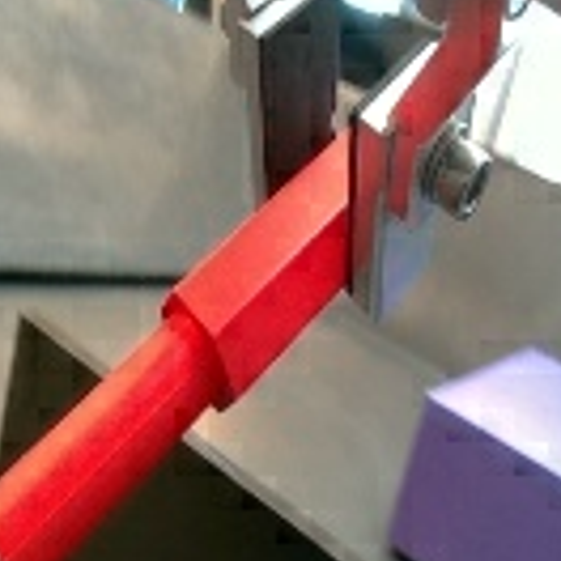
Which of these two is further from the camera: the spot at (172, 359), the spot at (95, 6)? the spot at (95, 6)
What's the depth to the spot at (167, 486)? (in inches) 6.4 inches
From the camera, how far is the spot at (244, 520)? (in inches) 6.0 inches
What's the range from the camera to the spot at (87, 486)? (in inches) 4.7 inches
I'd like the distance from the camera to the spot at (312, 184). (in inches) 5.6 inches
